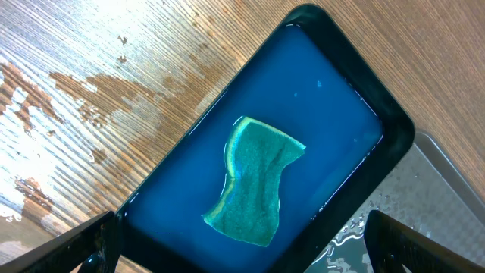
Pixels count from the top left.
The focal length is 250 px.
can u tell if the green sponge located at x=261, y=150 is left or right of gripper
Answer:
Hmm, right.
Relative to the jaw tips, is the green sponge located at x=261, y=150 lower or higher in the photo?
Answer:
The green sponge located at x=261, y=150 is higher in the photo.
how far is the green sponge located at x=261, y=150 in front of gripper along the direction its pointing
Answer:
Close to 12.8cm.
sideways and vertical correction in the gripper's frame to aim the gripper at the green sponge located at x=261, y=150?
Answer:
Move 1.8cm right and 3.9cm down.
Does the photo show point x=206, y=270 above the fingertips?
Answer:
No.
